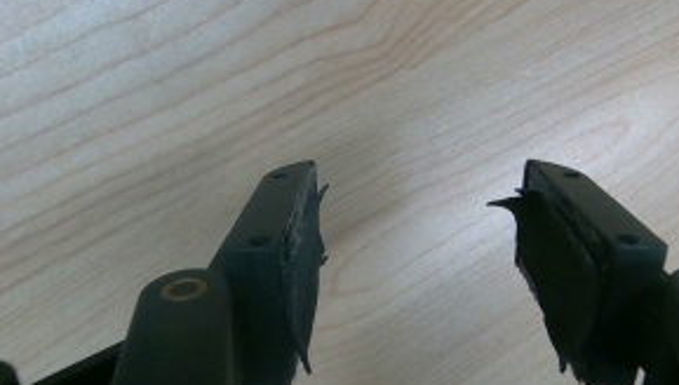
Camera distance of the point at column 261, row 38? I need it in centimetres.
14.2 centimetres

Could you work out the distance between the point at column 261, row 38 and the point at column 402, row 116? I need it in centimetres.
4.4 centimetres

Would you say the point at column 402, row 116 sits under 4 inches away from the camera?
no

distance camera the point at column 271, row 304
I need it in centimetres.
8.1 centimetres

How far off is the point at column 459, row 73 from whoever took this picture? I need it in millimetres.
148 millimetres

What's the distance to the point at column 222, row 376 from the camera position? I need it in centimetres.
6.0 centimetres

